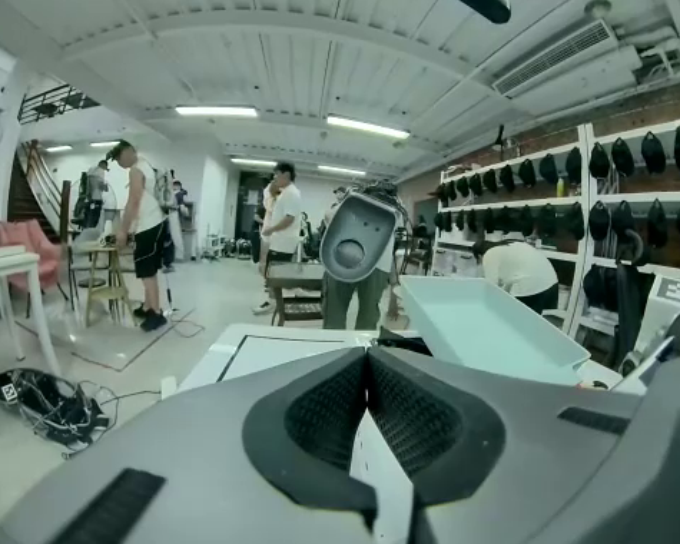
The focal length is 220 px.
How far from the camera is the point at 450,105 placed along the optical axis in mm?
2391

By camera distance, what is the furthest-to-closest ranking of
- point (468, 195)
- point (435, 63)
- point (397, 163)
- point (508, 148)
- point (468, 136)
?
point (397, 163) → point (468, 136) → point (468, 195) → point (508, 148) → point (435, 63)

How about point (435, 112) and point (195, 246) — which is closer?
point (435, 112)

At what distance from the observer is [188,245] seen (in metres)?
4.756

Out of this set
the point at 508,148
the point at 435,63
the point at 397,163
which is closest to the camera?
the point at 435,63

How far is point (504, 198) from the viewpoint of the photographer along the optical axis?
2.077 meters

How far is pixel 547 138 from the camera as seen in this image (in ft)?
5.331

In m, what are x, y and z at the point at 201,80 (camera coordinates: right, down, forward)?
(-2.158, -2.705, 2.205)

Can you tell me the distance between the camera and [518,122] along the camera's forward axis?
75.66 inches

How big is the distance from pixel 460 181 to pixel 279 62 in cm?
280.7

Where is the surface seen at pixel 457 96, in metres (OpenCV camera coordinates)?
(1.597, -2.416, 2.146)

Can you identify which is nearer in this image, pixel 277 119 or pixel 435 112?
pixel 435 112

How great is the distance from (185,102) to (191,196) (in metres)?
2.096

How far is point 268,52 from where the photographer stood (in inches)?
69.02

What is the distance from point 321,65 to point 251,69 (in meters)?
0.978

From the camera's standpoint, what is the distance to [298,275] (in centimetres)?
174.2

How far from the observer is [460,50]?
133.5cm

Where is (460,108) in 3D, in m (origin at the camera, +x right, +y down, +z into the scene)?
(1.790, -2.460, 2.403)

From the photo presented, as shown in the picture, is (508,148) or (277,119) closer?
(508,148)

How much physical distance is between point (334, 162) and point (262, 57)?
2997mm

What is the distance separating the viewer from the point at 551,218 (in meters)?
1.240

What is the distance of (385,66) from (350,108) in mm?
1154

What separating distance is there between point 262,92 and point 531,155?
12.164 feet
